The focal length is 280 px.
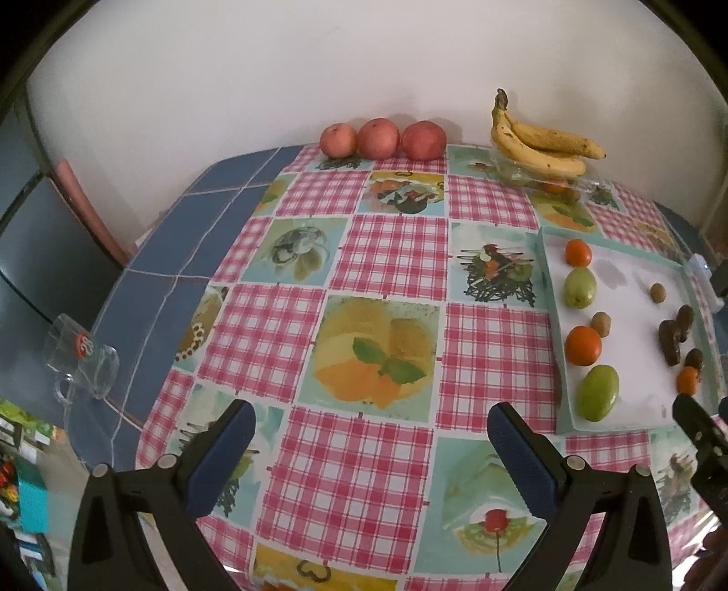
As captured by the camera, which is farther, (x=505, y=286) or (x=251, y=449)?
(x=505, y=286)

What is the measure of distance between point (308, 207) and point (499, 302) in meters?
0.286

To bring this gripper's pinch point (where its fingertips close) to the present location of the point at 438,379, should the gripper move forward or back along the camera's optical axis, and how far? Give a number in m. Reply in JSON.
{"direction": "forward", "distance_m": 0.102}

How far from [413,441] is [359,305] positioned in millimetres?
141

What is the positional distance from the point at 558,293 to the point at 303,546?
0.344 metres

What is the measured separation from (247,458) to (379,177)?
1.334 ft

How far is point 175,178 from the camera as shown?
62.8 centimetres

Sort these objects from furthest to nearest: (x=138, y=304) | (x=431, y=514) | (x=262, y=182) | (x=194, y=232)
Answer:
(x=262, y=182)
(x=194, y=232)
(x=138, y=304)
(x=431, y=514)

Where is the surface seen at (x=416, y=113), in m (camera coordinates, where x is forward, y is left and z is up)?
(0.423, -0.091, 0.394)

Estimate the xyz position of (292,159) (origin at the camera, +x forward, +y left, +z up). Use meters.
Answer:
(0.484, 0.153, 0.323)

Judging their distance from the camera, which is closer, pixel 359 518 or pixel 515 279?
pixel 359 518

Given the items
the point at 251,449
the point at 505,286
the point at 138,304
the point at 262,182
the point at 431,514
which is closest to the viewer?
the point at 431,514

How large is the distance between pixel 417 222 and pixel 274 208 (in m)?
0.221

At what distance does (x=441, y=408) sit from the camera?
0.219m

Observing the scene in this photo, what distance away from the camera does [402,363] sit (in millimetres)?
244

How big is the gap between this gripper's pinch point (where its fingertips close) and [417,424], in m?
0.105

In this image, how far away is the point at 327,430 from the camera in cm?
21.9

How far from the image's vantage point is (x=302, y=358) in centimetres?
25.8

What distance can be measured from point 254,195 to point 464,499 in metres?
0.517

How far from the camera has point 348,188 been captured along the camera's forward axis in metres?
0.384

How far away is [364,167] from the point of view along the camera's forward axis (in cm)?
42.4

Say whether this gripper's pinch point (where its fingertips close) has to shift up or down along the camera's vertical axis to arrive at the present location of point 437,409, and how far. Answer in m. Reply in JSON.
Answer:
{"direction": "down", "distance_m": 0.040}

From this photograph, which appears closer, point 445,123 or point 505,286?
point 505,286

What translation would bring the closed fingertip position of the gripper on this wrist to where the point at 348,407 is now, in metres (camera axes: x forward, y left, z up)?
(0.098, 0.016, -0.040)

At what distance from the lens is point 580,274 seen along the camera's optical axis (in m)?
0.224

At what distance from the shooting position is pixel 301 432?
0.220 meters

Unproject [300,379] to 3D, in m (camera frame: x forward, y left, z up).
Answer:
(0.247, 0.062, -0.055)
